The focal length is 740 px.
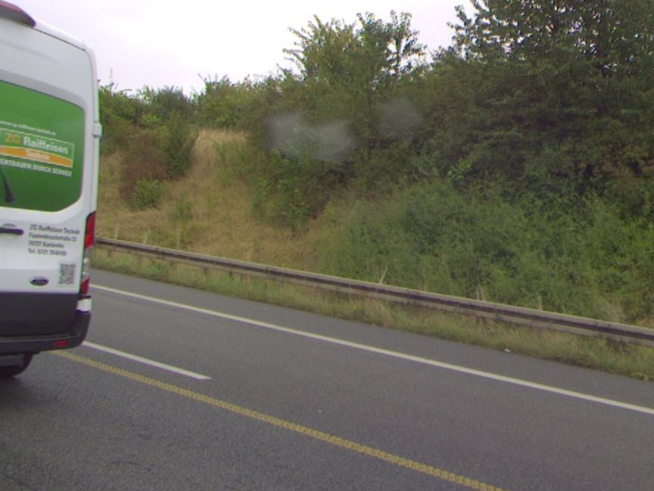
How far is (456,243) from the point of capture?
19085 millimetres

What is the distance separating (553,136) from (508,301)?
837 cm

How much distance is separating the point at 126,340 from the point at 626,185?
1316 centimetres

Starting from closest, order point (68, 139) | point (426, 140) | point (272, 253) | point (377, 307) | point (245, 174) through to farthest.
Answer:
point (68, 139), point (377, 307), point (272, 253), point (426, 140), point (245, 174)

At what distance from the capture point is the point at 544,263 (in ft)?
51.1

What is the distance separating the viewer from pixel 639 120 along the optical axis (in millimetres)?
18808

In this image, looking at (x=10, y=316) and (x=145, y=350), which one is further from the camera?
(x=145, y=350)

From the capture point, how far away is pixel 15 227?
534 cm

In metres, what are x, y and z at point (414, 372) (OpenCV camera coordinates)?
(1.13, 1.56, 9.26)

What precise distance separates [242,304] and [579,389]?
8.16m

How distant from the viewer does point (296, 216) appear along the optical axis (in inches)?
943

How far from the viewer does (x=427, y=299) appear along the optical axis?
1465 centimetres

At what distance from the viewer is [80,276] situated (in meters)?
5.68

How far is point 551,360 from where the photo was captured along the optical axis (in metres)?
12.0

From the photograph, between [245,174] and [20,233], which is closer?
[20,233]

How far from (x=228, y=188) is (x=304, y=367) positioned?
69.0ft

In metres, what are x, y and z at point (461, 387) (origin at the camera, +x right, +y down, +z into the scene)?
(1.61, 1.63, 8.60)

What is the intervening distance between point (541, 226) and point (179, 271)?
30.9 ft

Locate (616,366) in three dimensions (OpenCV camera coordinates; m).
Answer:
(4.77, 1.93, 11.56)

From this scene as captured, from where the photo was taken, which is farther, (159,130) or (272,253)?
(159,130)

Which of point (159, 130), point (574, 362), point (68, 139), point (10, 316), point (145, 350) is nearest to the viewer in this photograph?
point (10, 316)

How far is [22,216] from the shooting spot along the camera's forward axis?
5.39 meters

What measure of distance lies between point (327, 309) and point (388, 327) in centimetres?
173
